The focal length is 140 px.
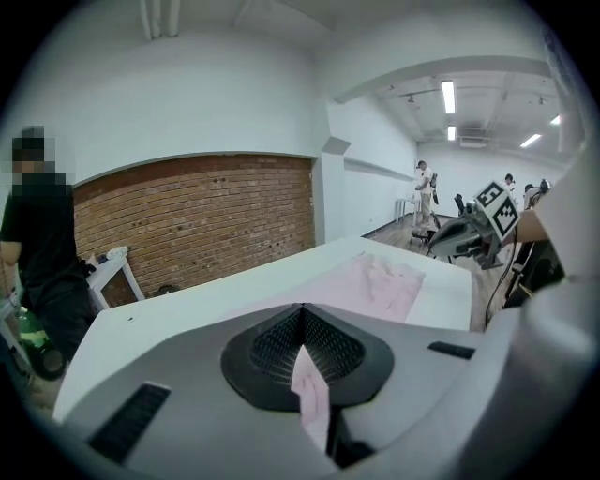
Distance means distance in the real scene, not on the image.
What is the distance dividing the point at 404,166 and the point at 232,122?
468.6 cm

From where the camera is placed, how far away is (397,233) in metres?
3.00

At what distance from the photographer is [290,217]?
5.519ft

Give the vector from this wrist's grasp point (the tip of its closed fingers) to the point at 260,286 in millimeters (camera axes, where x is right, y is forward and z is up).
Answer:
(-125, 280, -92)

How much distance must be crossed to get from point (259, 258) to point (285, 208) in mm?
644

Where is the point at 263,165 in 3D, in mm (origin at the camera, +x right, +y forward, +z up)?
(-380, 1356, 737)

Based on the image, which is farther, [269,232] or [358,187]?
[358,187]

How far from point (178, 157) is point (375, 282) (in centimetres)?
149.9

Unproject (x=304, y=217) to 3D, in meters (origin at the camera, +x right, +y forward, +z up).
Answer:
(0.047, 1.816, 0.240)

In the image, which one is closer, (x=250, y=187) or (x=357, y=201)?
(x=250, y=187)

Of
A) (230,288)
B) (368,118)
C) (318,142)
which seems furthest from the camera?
(368,118)

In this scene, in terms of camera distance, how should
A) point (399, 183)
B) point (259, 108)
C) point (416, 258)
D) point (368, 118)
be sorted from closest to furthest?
point (416, 258)
point (259, 108)
point (368, 118)
point (399, 183)

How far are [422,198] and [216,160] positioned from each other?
4.65 metres

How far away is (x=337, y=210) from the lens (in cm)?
185.7

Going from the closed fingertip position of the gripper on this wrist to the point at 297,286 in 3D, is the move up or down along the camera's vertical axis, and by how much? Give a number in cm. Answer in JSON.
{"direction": "down", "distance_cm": 8.7}

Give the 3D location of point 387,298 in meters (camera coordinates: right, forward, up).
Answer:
(0.208, 0.292, -0.149)

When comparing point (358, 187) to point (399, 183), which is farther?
point (399, 183)

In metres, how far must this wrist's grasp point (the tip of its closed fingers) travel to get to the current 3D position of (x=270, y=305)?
0.25

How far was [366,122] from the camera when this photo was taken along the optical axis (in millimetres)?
2055

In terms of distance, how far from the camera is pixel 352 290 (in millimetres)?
340

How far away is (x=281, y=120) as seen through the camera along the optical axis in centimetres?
120.9

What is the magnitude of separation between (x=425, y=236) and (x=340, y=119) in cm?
246.4

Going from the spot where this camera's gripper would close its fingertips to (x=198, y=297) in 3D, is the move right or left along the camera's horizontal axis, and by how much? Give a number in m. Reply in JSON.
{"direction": "left", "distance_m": 0.311}

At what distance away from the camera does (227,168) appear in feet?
3.79

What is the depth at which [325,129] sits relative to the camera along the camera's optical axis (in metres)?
1.36

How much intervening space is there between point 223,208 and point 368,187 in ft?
8.60

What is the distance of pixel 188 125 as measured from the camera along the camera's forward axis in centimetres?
76.6
